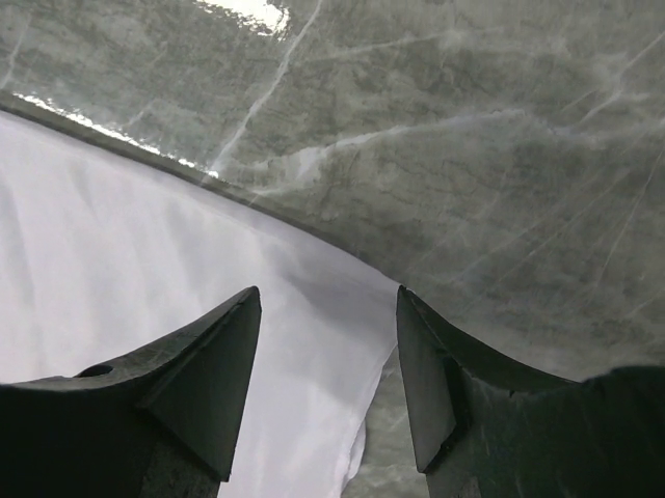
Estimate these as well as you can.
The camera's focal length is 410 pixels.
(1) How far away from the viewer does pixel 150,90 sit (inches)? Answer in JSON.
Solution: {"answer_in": 5.8}
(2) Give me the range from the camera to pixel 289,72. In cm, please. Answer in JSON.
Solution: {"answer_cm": 14.3}
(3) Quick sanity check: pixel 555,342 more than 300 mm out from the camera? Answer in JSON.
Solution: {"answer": false}
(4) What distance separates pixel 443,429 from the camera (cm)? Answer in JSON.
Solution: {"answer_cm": 7.8}
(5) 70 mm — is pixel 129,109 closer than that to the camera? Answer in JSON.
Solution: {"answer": false}
